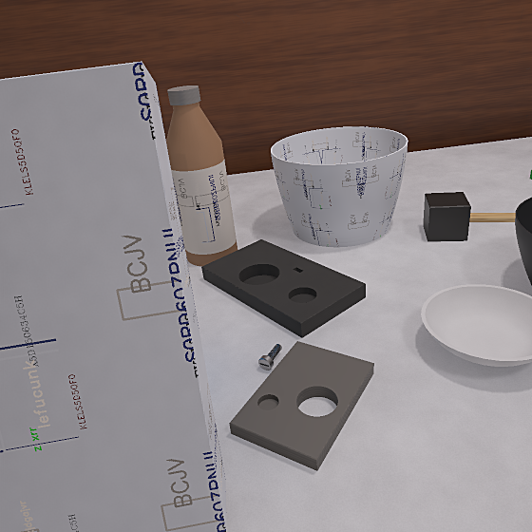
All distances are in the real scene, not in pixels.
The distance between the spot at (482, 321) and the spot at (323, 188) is 0.196 m.
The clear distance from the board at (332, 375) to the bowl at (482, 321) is 0.046 m.
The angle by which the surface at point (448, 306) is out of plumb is 42°.
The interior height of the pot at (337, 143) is 0.094 m.
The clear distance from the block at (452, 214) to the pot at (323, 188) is 0.028 m.
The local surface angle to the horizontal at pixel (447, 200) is 0°.
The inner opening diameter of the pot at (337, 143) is 0.146 m.
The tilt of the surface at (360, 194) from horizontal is 81°.
